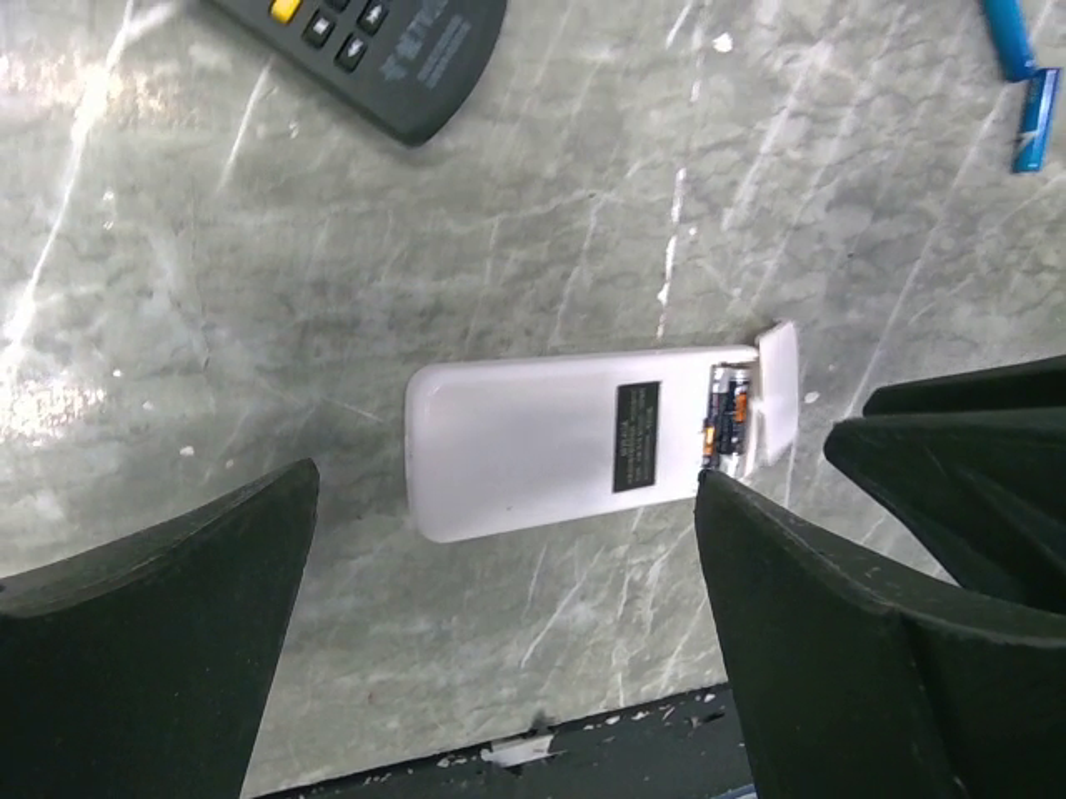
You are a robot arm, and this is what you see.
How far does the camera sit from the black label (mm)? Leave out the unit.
213
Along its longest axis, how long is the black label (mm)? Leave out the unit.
36
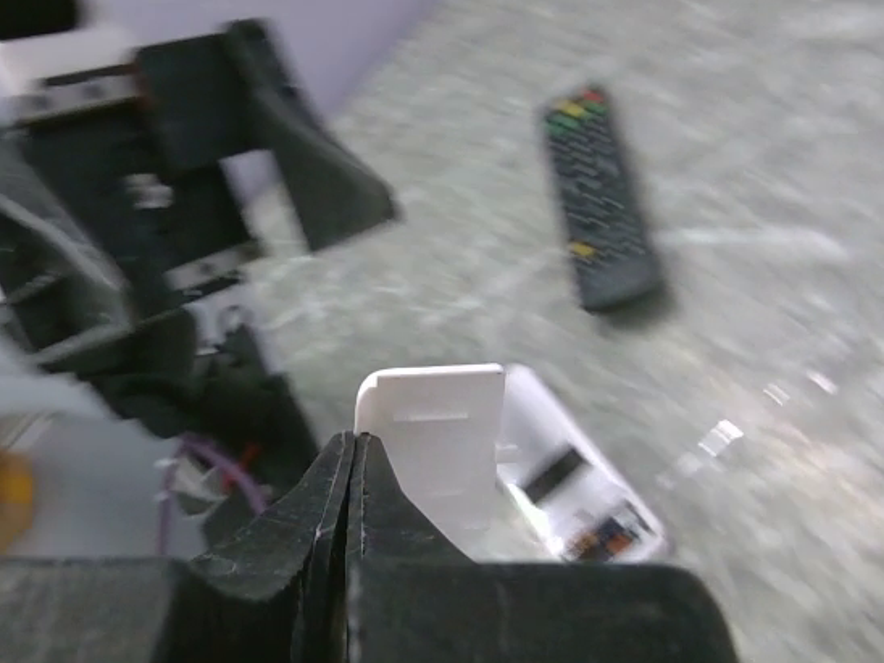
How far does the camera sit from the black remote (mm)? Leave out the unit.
358
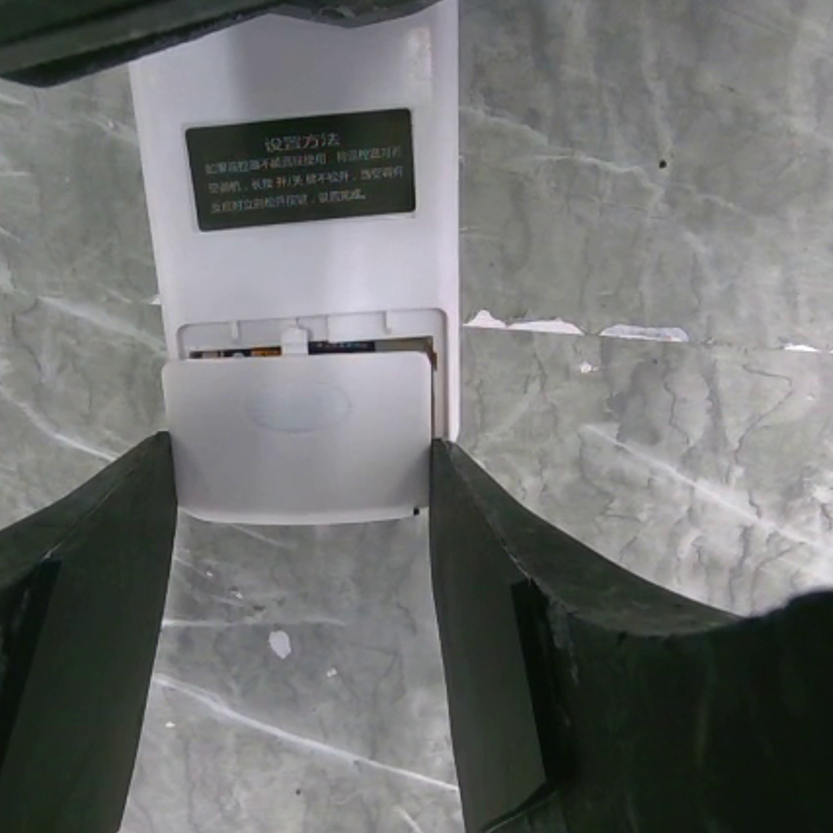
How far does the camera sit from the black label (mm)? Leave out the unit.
127
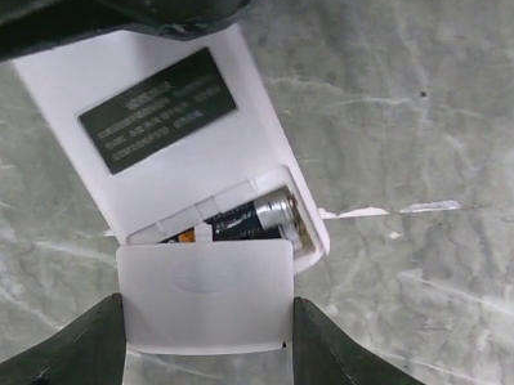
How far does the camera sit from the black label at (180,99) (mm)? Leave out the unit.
125
